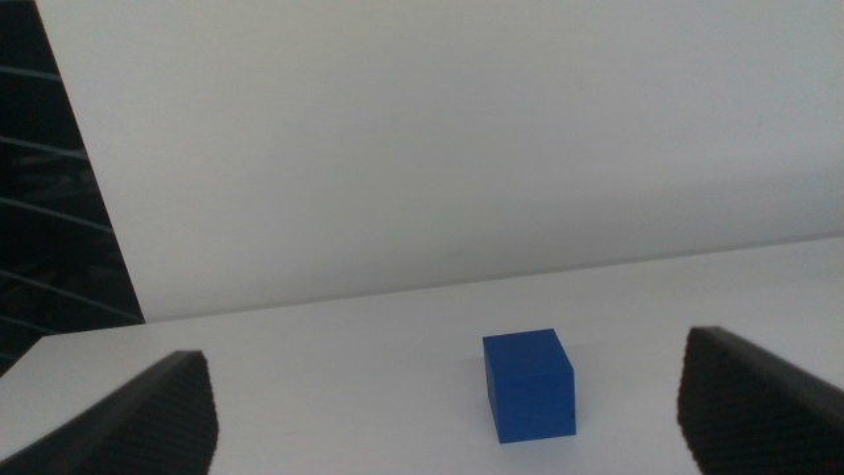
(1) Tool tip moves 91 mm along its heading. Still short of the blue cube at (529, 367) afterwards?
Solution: yes
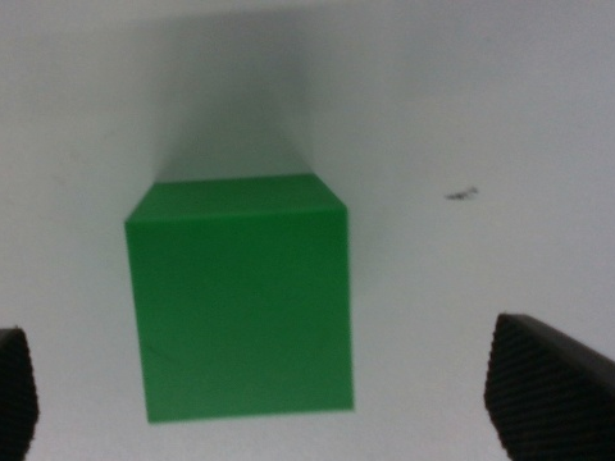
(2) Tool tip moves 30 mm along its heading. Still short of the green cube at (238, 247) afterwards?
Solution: no
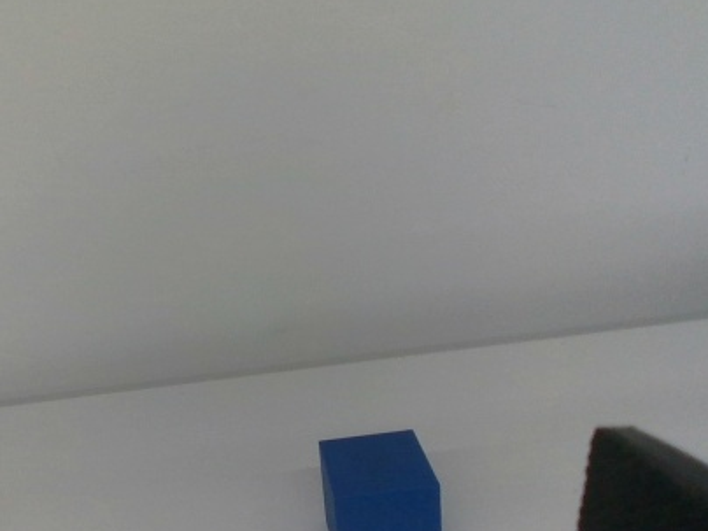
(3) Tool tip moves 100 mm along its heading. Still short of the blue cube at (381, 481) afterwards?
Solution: yes
